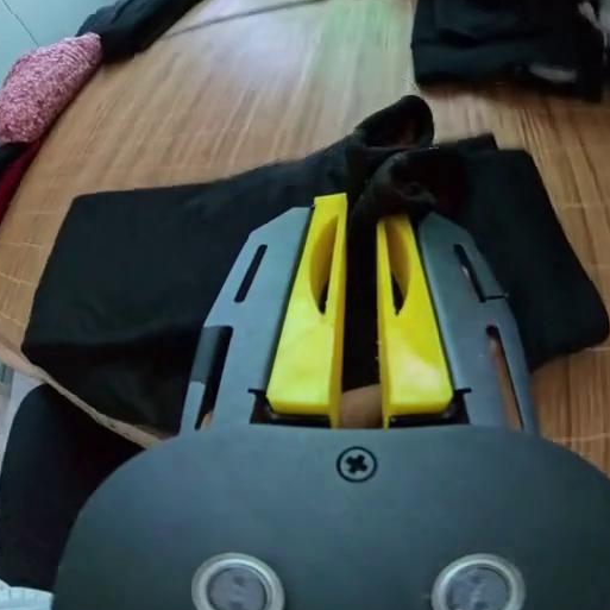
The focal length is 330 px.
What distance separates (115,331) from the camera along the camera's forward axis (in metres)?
0.36

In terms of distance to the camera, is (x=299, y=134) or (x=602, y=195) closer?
(x=602, y=195)

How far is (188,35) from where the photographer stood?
709mm

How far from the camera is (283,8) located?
60.1cm

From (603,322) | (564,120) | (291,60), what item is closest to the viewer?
(603,322)

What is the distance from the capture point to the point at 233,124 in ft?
1.62

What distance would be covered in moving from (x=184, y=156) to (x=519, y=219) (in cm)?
50.4

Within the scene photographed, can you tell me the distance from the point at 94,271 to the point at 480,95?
23.56 inches

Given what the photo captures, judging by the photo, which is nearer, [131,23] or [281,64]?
[281,64]

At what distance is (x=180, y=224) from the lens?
0.40m

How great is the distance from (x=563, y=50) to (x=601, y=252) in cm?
30.2

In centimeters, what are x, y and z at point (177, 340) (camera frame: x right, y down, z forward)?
(-12.8, 4.0, 33.4)

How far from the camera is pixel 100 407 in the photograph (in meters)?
0.36

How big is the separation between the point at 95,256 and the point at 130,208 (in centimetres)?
8.4

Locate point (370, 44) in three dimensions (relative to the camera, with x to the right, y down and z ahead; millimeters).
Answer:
(104, -454, 459)

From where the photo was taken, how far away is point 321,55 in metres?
0.49

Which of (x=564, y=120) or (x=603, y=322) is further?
(x=564, y=120)

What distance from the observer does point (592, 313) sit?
21.9cm

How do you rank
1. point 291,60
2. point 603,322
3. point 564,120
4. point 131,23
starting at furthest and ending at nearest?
point 131,23 > point 291,60 > point 564,120 > point 603,322

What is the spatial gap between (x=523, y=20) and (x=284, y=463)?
58.7cm

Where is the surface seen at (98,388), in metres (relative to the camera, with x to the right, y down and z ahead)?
(-0.241, 0.109, 0.358)

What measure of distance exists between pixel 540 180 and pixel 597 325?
156 millimetres

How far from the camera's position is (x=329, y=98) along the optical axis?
44.3 centimetres
